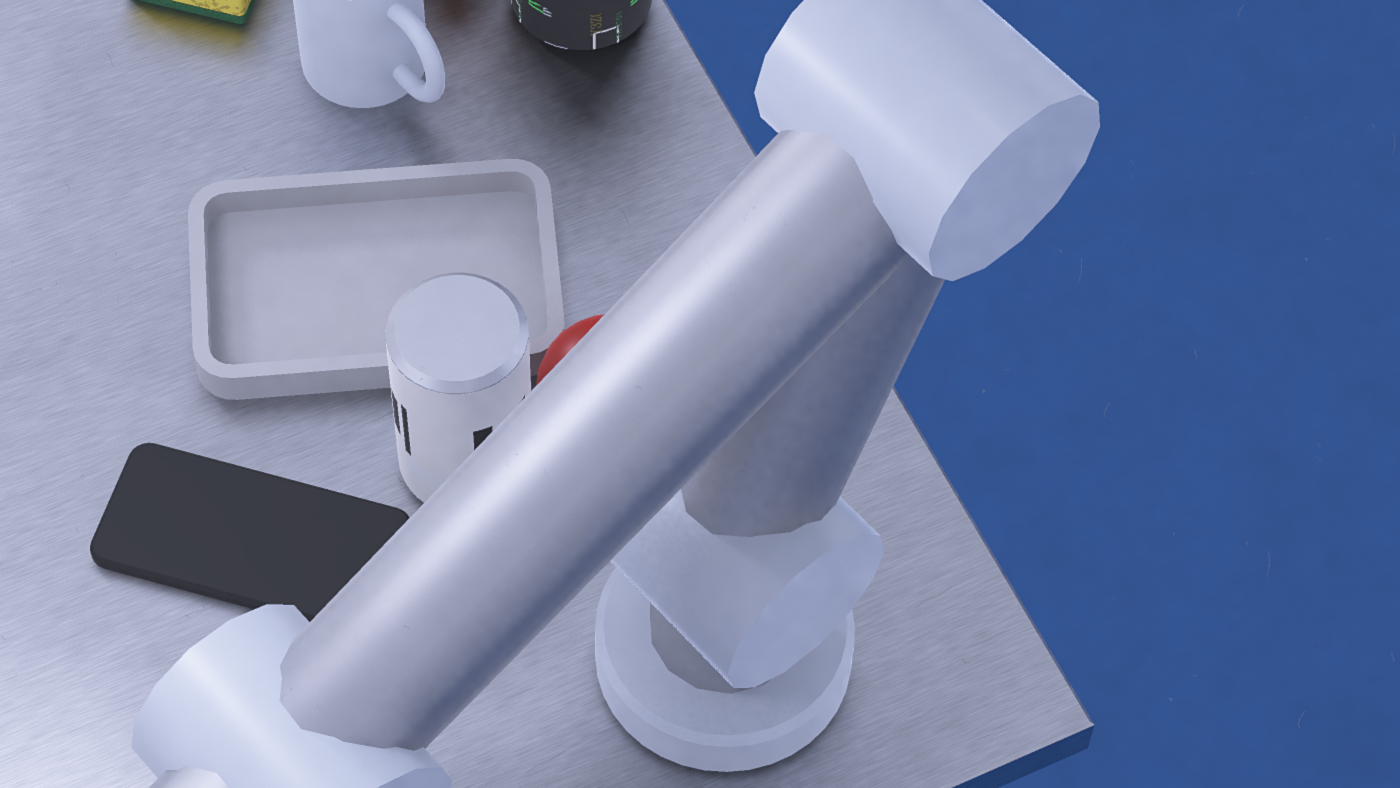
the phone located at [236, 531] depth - 1.62 m
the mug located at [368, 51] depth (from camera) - 1.72 m
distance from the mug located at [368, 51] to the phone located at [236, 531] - 0.27 m
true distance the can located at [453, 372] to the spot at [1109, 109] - 1.48 m
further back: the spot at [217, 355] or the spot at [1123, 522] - the spot at [1123, 522]
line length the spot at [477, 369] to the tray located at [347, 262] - 0.20 m
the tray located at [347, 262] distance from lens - 1.71 m
